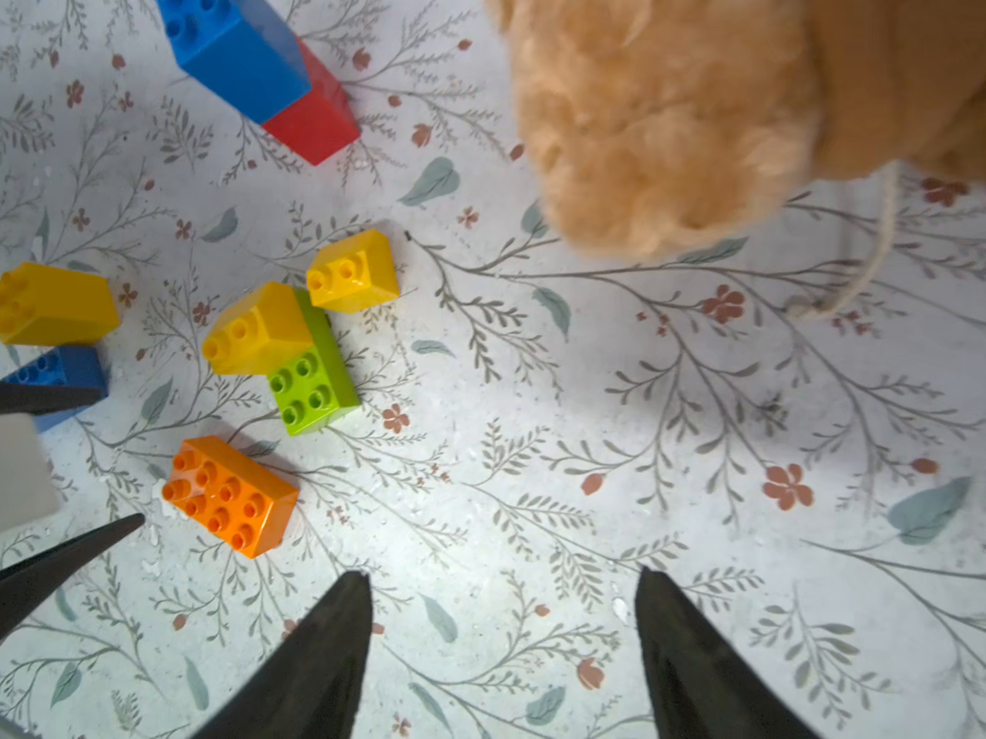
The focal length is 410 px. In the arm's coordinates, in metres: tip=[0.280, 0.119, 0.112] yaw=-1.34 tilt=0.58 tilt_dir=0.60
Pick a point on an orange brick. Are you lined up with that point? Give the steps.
Orange brick: at (230, 497)
Where the gripper would land: (556, 494)
Gap right in the image ≈ -0.160 m
Gap up in the image ≈ -0.006 m
Image right, in the arm's axes = (cos(yaw), sin(yaw)) = (cos(-1.34), sin(-1.34)) = (0.229, -0.973)
Image up, in the arm's axes = (-sin(yaw), cos(yaw)) = (0.973, 0.229)
Move = gap right × image right + gap up × image up = -0.160 × (0.229, -0.973) + (-0.006) × (0.973, 0.229) = (-0.042, 0.154) m
Target = tip + move = (0.280, 0.119) + (-0.042, 0.154) = (0.238, 0.273) m
Length of the move = √((-0.042)² + 0.154²) = 0.160 m
Lined up (within 0.02 m)? 0.160 ≥ 0.02, so no
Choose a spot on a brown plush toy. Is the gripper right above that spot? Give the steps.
Brown plush toy: at (686, 115)
Where the gripper would land: (556, 494)
Gap right in the image ≈ 0.042 m
Gap up in the image ≈ 0.109 m
Image right, in the arm's axes = (cos(yaw), sin(yaw)) = (cos(-1.34), sin(-1.34)) = (0.229, -0.973)
Image up, in the arm's axes = (-sin(yaw), cos(yaw)) = (0.973, 0.229)
Move = gap right × image right + gap up × image up = 0.042 × (0.229, -0.973) + 0.109 × (0.973, 0.229) = (0.116, -0.016) m
Target = tip + move = (0.280, 0.119) + (0.116, -0.016) = (0.396, 0.103) m
Length of the move = √(0.116² + (-0.016)²) = 0.117 m
Lined up (within 0.02 m)? 0.117 ≥ 0.02, so no
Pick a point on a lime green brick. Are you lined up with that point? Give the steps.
Lime green brick: at (310, 383)
Where the gripper would land: (556, 494)
Gap right in the image ≈ -0.117 m
Gap up in the image ≈ 0.047 m
Image right, in the arm's axes = (cos(yaw), sin(yaw)) = (cos(-1.34), sin(-1.34)) = (0.229, -0.973)
Image up, in the arm's axes = (-sin(yaw), cos(yaw)) = (0.973, 0.229)
Move = gap right × image right + gap up × image up = -0.117 × (0.229, -0.973) + 0.047 × (0.973, 0.229) = (0.019, 0.125) m
Target = tip + move = (0.280, 0.119) + (0.019, 0.125) = (0.299, 0.244) m
Length of the move = √(0.019² + 0.125²) = 0.126 m
Lined up (within 0.02 m)? 0.126 ≥ 0.02, so no
